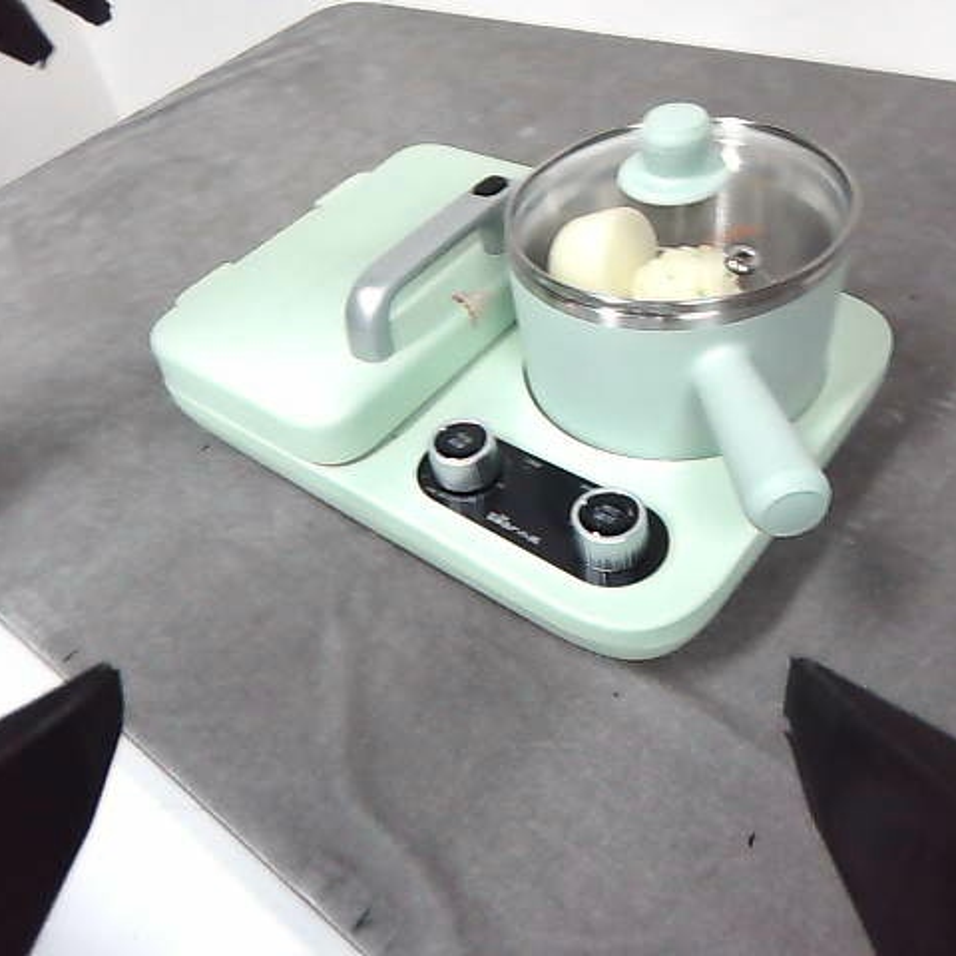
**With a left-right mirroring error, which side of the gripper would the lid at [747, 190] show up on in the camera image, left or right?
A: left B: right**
A

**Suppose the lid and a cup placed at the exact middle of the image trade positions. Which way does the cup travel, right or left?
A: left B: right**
B

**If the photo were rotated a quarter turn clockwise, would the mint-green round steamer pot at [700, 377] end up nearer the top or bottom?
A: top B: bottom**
B

